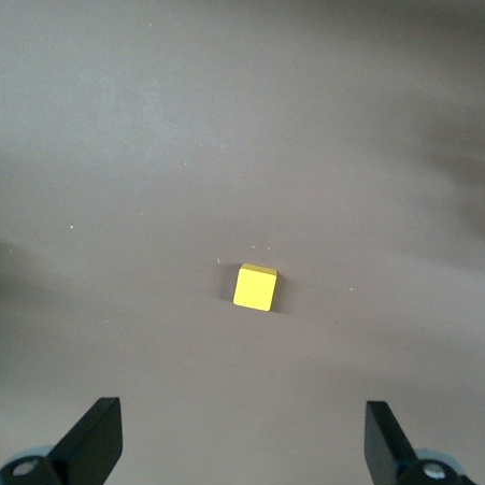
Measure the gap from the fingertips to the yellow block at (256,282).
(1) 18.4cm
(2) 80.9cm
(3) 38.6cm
3
